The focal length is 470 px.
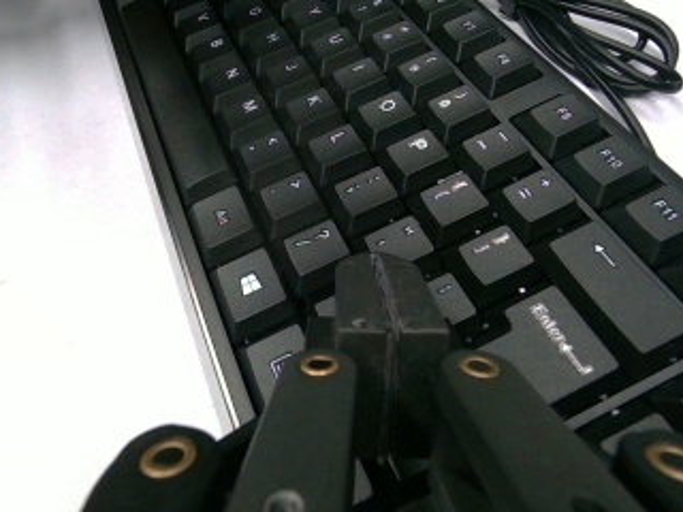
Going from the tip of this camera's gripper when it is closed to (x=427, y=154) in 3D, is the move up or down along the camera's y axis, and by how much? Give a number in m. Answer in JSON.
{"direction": "up", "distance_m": 0.035}

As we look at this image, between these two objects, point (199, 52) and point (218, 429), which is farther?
point (199, 52)

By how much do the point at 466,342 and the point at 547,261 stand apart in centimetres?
2.9

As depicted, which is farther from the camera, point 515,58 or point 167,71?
point 167,71

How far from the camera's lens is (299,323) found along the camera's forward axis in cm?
11.5

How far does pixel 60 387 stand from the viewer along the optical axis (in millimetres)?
126

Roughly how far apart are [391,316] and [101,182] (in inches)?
5.36

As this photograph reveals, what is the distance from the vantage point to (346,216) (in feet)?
0.41

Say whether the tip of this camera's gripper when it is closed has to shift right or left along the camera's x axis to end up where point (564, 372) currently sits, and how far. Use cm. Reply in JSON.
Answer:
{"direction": "right", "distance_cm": 4.2}

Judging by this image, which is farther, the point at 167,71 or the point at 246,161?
the point at 167,71

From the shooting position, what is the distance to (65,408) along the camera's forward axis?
122 millimetres

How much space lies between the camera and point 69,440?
11.8 cm

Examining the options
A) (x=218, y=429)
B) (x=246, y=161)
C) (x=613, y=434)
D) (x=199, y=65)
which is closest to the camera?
(x=613, y=434)

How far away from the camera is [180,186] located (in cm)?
14.1

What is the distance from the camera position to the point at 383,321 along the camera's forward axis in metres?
0.07

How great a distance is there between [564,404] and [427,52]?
0.380ft

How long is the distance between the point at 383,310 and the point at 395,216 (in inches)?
2.23

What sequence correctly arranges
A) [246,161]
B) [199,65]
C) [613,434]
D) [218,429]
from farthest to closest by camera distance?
[199,65] → [246,161] → [218,429] → [613,434]

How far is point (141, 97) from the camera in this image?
0.17 m

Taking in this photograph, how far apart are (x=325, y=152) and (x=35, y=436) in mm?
111

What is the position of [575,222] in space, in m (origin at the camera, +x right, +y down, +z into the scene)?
(0.060, -0.008, 0.120)

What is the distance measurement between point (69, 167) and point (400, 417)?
0.16 m

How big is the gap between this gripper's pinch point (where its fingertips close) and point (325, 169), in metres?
0.04

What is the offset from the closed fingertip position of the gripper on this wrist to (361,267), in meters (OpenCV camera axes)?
(-0.001, -0.004, -0.026)

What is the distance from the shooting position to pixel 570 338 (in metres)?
0.10

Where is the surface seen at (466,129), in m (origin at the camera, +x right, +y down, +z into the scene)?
(0.036, -0.037, 0.137)

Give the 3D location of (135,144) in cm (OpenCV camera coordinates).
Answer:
(-7.7, -4.2, 17.1)
